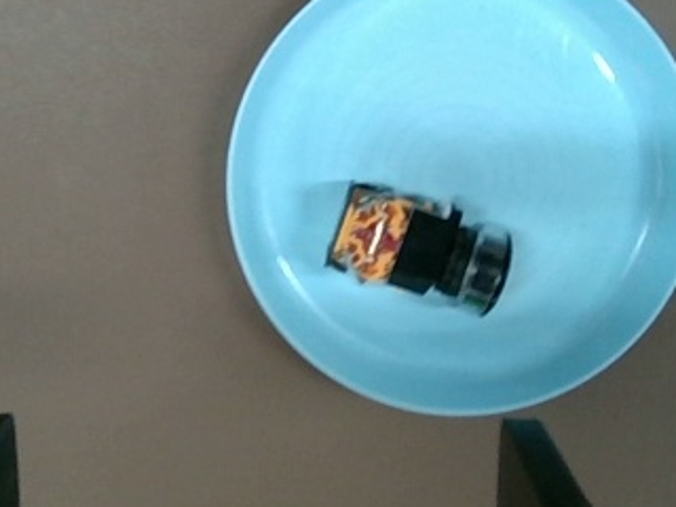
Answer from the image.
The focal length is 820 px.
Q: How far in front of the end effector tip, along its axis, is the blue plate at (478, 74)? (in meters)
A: 0.174
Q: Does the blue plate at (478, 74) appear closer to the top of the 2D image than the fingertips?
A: yes
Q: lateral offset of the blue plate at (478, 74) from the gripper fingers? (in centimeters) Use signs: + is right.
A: +7.8
